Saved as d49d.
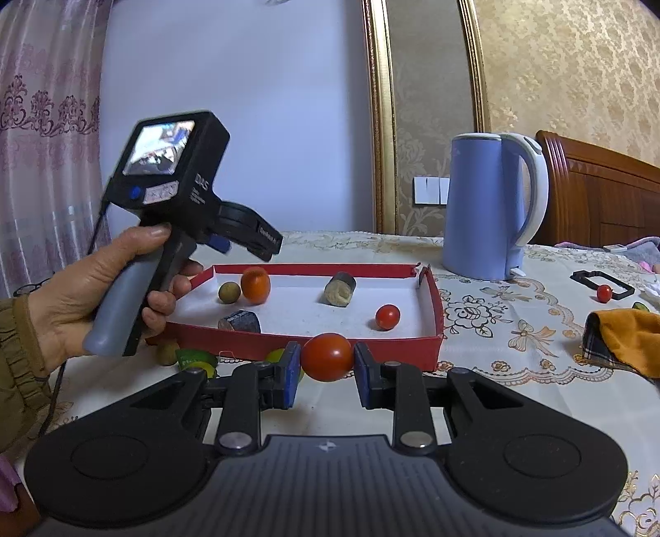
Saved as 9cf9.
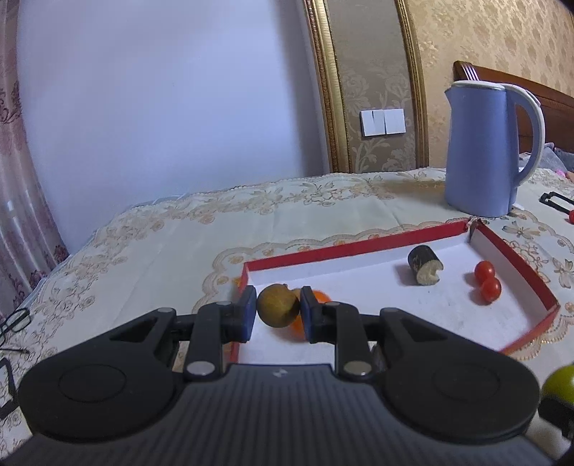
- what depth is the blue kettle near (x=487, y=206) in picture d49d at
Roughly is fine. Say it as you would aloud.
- Forty-two centimetres
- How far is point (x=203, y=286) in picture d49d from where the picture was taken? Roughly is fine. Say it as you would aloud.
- Forty-four centimetres
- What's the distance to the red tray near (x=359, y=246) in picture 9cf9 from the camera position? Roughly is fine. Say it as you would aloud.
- Thirty-two centimetres
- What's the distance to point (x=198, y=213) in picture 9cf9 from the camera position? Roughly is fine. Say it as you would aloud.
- Fifty-eight centimetres
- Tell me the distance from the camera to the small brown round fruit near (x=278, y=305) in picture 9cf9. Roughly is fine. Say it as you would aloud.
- Thirteen centimetres
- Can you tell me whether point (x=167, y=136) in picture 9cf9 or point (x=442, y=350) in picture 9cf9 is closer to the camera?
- Point (x=442, y=350) in picture 9cf9
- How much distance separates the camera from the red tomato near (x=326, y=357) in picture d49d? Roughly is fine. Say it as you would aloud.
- Thirteen centimetres
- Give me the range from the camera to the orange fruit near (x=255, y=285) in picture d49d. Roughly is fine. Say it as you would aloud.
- Thirty-nine centimetres
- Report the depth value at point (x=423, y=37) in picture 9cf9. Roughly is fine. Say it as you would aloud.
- Seventy-six centimetres
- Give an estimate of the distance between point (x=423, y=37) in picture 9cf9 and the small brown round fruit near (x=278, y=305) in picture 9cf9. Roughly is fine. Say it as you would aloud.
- One hundred eighteen centimetres
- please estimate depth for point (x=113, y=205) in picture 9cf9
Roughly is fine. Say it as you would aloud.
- Ninety-four centimetres
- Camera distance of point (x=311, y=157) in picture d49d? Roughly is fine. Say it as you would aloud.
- One hundred seven centimetres
